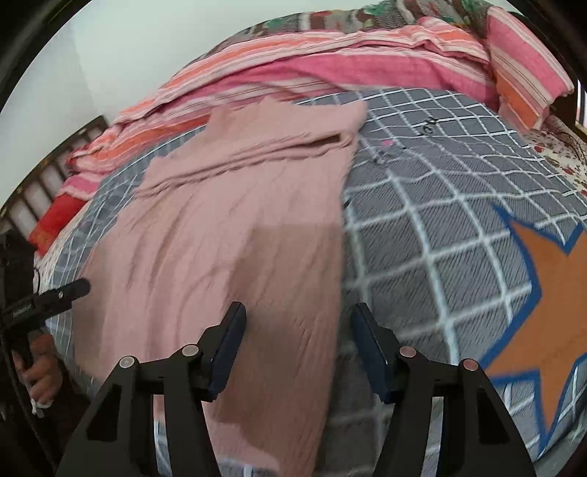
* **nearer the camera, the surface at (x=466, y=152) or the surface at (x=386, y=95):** surface at (x=466, y=152)
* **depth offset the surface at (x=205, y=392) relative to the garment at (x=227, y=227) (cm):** -11
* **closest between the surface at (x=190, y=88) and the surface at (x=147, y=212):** surface at (x=147, y=212)
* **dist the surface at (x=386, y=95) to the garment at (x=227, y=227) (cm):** 36
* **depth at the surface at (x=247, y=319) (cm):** 12
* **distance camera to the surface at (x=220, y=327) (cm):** 9
